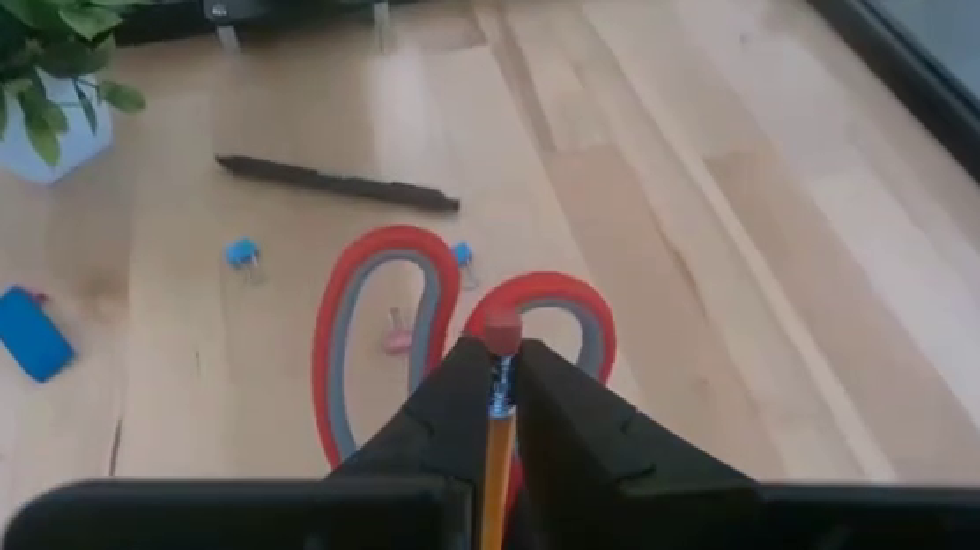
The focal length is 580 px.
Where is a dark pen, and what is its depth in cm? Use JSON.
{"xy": [337, 182], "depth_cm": 32.7}
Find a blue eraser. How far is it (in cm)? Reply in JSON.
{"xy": [25, 332], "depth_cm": 27.5}
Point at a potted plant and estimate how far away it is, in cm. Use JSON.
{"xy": [9, 55], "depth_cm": 26.1}
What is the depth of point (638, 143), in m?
0.347
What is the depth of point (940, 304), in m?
0.289
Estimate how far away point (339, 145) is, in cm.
34.9
